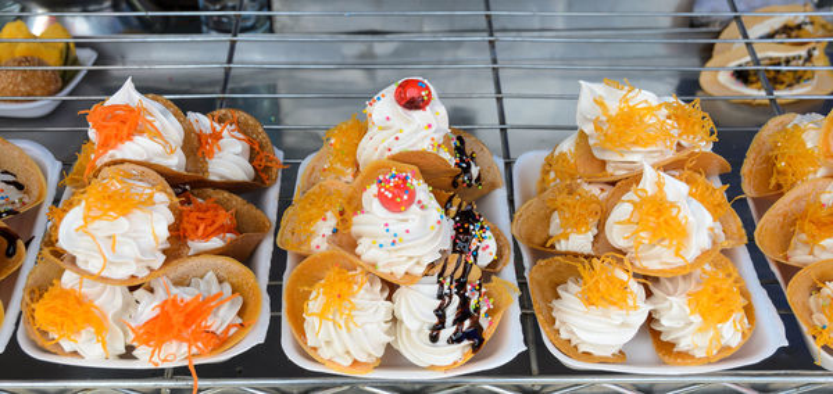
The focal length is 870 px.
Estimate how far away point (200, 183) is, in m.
0.515
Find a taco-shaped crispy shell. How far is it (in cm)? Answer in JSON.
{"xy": [672, 163], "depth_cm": 50.8}
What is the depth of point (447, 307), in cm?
46.0
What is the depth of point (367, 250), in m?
0.451
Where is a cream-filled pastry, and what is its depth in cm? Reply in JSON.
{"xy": [349, 317], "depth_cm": 45.0}
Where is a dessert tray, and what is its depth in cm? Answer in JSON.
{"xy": [642, 339], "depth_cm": 48.3}
